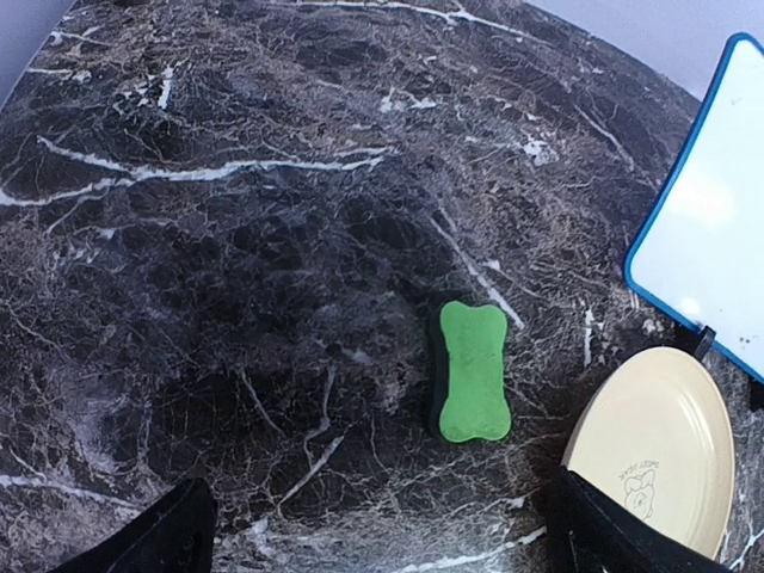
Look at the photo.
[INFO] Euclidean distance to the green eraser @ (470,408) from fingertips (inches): 4
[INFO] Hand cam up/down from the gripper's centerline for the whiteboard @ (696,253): up
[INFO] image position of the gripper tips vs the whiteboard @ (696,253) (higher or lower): lower
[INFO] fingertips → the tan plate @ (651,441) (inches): 9
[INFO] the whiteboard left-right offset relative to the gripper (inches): right by 9
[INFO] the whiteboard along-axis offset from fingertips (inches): 6
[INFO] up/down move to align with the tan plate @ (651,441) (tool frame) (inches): down by 4
